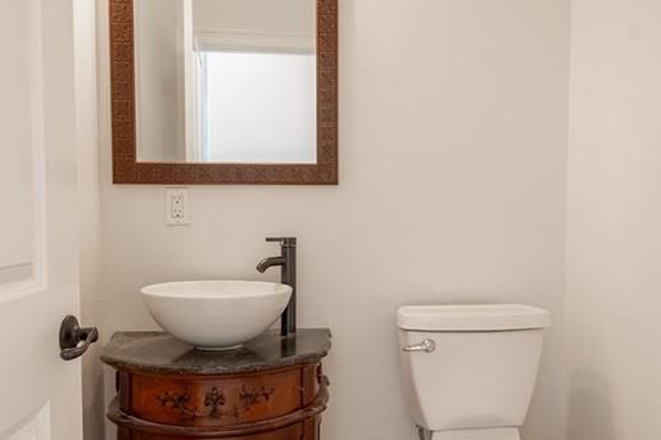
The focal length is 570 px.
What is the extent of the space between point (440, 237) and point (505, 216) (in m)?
0.23

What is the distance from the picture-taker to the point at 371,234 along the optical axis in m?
1.87

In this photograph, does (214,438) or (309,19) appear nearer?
(214,438)

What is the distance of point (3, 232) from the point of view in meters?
0.72

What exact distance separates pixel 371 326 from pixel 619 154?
0.91 meters

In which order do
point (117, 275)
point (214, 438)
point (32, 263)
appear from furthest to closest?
point (117, 275) > point (214, 438) > point (32, 263)

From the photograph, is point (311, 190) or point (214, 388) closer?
point (214, 388)

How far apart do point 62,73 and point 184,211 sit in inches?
35.9

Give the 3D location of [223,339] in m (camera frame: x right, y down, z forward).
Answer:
(-0.28, 0.31, 1.45)

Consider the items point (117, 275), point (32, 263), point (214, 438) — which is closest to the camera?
point (32, 263)

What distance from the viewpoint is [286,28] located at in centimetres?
180

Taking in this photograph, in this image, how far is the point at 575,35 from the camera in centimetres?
191

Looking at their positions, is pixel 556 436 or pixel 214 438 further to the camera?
pixel 556 436

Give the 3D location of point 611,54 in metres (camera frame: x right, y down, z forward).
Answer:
(0.84, -0.49, 1.73)

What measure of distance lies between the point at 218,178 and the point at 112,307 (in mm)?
520

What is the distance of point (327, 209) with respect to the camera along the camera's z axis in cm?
185

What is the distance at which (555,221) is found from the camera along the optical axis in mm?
1959

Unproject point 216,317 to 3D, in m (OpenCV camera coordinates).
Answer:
(-0.29, 0.24, 1.41)

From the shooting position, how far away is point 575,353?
6.29 ft

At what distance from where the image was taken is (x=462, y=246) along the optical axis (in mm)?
1910

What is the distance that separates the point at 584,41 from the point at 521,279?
797 mm

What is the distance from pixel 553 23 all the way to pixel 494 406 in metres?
1.26

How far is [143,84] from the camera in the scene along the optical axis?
1.75 meters
